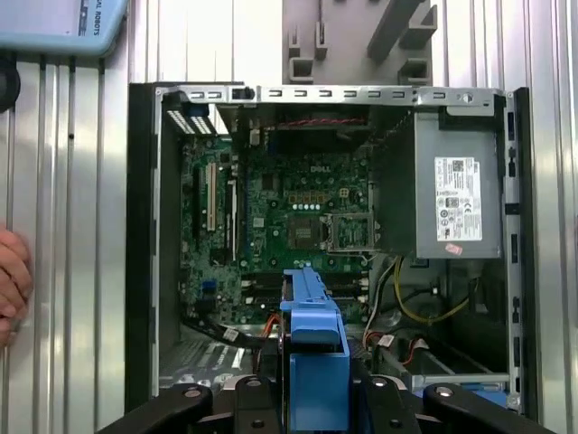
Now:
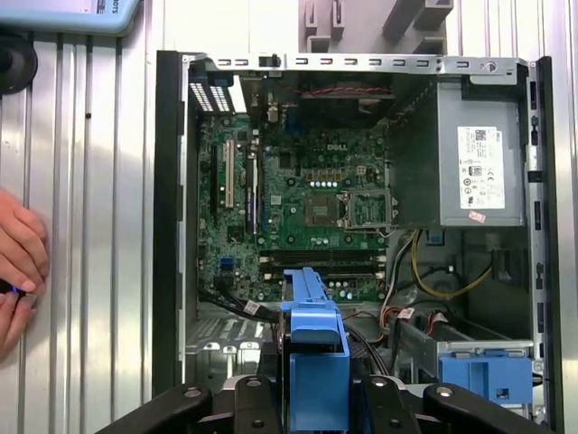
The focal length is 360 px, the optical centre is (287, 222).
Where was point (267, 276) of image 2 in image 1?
[249, 300]
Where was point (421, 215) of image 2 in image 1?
[400, 243]
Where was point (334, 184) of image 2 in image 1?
[317, 207]
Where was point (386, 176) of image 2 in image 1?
[370, 198]
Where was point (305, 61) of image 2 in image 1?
[279, 94]
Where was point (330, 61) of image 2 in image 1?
[305, 92]
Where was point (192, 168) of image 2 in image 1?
[175, 191]
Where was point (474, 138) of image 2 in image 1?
[451, 169]
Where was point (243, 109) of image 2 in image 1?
[225, 132]
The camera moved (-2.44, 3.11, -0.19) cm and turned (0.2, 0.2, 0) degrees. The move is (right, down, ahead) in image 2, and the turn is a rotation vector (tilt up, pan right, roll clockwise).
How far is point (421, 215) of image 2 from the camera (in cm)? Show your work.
Same point in image 1: (400, 243)
Lens distortion: small
Without the rotation = (400, 243) rotated by (-0.2, -0.2, 0) degrees = (399, 244)
Disparity in y = 244 - 215 = 29 px
Pixels from centre = 244 - 222 = 22 px
Depth = (focal length * move down - pixels from centre * move ahead) / disparity = (360 * 3.11 - 22 * (-0.19)) / 29 = (1119.6 - (-4.18)) / 29 = 1123.78 / 29 = 38.8 cm
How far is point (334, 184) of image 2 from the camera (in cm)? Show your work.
Same point in image 1: (317, 207)
Lens distortion: small
Without the rotation = (317, 207) rotated by (-0.2, -0.2, 0) degrees = (316, 208)
Disparity in y = 208 - 184 = 24 px
Pixels from centre = 208 - 222 = -14 px
Depth = (focal length * move down - pixels from centre * move ahead) / disparity = (360 * 3.11 - (-14) * (-0.19)) / 24 = (1119.6 - 2.66) / 24 = 1116.94 / 24 = 46.5 cm
